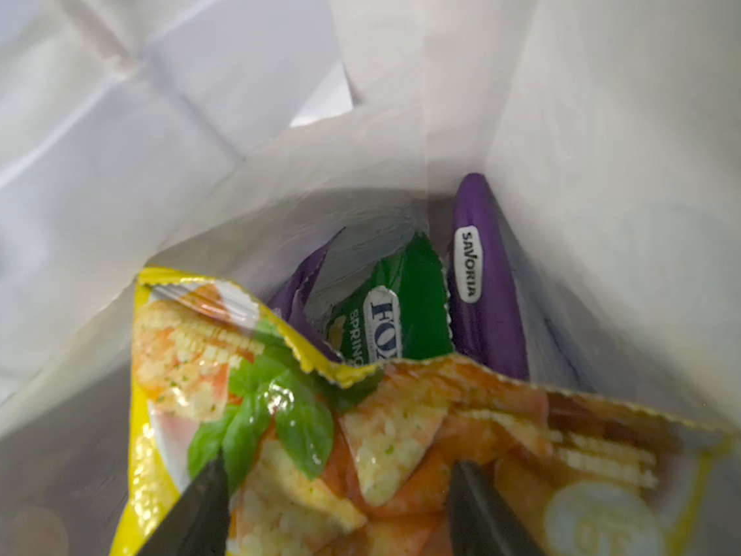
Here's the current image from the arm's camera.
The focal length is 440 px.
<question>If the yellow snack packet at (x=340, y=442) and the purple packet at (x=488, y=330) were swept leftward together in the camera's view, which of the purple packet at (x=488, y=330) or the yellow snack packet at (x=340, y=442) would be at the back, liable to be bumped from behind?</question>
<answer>the purple packet</answer>
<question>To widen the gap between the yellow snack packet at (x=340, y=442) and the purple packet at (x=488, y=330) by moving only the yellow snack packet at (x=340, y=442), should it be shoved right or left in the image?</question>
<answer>left</answer>
